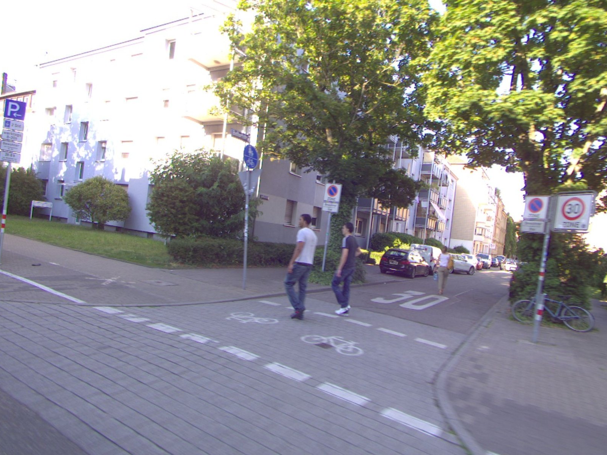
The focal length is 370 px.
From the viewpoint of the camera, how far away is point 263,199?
18.8 meters

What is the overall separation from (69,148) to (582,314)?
32.0 m

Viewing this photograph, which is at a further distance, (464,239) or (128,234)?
(464,239)

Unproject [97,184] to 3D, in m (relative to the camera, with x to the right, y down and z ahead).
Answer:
(-11.46, -2.28, 21.48)

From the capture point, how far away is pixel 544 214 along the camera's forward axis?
9214mm

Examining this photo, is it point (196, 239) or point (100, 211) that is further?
point (100, 211)

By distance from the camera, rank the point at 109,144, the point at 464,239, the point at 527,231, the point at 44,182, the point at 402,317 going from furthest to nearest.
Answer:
the point at 464,239 > the point at 44,182 > the point at 109,144 > the point at 527,231 > the point at 402,317

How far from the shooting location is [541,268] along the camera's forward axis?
33.1 ft

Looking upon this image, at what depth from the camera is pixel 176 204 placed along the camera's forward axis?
12545 millimetres

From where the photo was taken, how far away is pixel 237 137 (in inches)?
361

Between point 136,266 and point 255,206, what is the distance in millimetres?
5599

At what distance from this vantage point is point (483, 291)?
17252 millimetres

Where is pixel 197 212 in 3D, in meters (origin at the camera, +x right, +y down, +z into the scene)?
(-3.93, -0.52, 14.15)

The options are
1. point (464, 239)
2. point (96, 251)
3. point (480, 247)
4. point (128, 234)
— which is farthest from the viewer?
point (480, 247)

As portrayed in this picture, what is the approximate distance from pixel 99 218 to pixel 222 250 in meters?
11.5

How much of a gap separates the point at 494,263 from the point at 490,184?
652 inches

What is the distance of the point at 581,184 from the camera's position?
10.1 meters

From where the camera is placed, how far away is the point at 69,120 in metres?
29.7

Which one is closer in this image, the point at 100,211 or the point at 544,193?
the point at 544,193

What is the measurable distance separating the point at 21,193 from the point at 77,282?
25.6 m

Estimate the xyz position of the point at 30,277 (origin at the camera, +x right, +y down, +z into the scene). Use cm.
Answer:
(-549, 97, 777)

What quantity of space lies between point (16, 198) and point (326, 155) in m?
25.3

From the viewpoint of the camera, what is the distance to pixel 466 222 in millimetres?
57683
